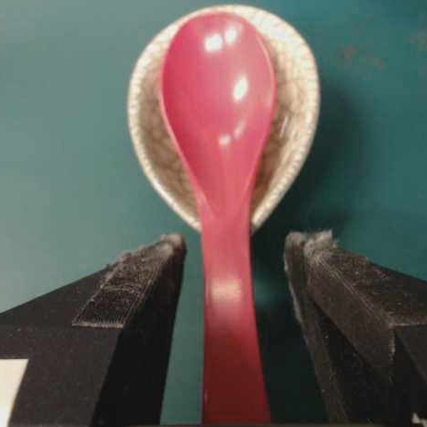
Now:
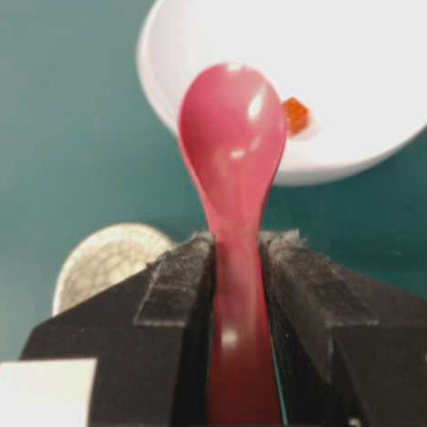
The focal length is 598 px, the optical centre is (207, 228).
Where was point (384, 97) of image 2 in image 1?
out of view
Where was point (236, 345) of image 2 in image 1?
moved
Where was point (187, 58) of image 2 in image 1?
out of view
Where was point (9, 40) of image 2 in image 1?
out of view
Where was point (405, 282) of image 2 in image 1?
out of view
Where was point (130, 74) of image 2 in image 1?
out of view
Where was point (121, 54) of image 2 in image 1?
out of view
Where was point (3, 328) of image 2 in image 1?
[60, 173]
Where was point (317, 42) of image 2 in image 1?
out of view
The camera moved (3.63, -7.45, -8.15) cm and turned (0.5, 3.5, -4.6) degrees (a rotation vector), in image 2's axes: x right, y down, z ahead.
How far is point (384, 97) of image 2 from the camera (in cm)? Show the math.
Match in image 1: out of view, so can't triangulate
Depth ≈ 32.6 cm
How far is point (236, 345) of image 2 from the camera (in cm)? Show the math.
Match in image 1: it moved, so can't triangulate
Depth ≈ 14.9 cm
